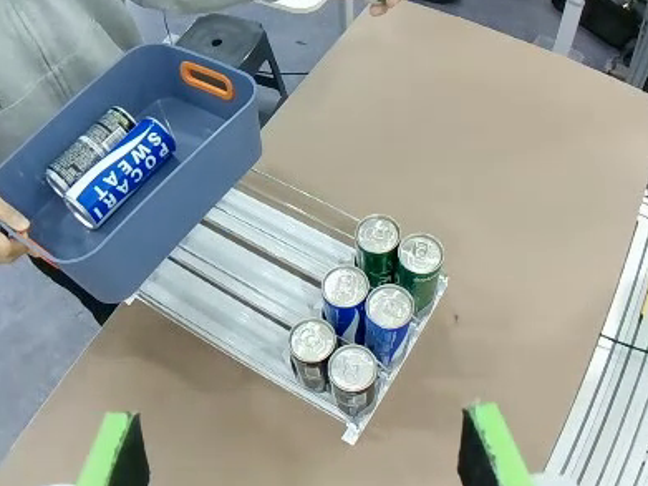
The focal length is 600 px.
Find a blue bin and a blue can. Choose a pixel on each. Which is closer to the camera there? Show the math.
Blue bin: pixel (204, 100), depth ≈ 70.1 cm
Blue can: pixel (105, 188), depth ≈ 61.1 cm
Compare the depths: 61.1 < 70.1
Closer to the camera: blue can
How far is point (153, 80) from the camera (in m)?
0.71
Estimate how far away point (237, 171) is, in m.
0.66
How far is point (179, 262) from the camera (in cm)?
82.9
